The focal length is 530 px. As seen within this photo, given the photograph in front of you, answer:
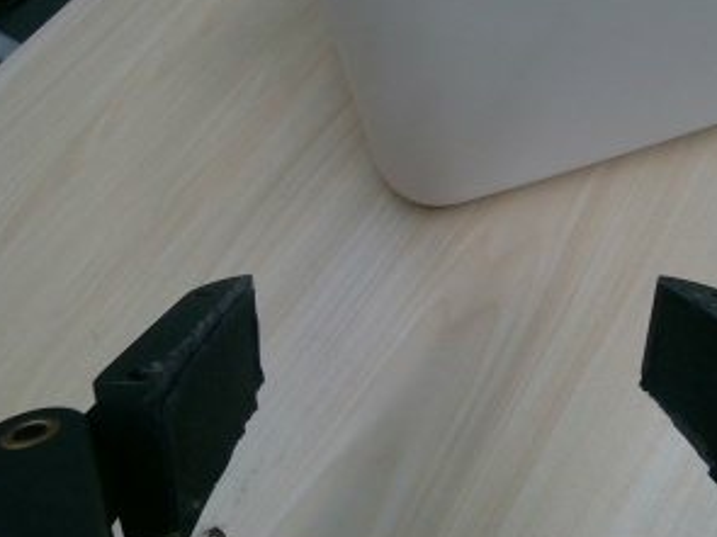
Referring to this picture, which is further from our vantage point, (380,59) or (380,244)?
(380,244)

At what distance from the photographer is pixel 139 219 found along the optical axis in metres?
0.299

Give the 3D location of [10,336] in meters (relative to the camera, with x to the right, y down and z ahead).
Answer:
(-0.177, 0.035, 0.286)

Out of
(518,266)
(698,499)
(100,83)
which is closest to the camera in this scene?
(698,499)

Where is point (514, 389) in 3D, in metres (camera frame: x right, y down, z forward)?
(0.068, 0.053, 0.224)

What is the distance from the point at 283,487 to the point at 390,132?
156 mm

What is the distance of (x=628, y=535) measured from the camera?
0.194 meters

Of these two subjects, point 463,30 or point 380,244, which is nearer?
point 463,30

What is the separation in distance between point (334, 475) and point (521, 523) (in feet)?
0.261

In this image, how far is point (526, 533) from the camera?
20.2cm

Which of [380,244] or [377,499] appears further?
[380,244]

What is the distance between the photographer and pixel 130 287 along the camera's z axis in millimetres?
283

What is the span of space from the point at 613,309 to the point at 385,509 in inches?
5.21

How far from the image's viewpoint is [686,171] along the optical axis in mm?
246

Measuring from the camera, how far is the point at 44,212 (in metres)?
0.314

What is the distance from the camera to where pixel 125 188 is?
0.310 m

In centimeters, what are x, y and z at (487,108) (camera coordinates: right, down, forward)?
(4.8, -6.0, 19.5)

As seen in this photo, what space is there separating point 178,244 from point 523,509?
0.692 feet

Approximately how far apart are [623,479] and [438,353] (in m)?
0.091

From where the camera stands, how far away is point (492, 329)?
0.775 ft

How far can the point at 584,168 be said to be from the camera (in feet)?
0.845

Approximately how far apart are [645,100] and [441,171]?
9.0cm

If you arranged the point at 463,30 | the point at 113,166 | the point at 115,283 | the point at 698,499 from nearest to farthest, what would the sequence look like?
the point at 463,30 → the point at 698,499 → the point at 115,283 → the point at 113,166
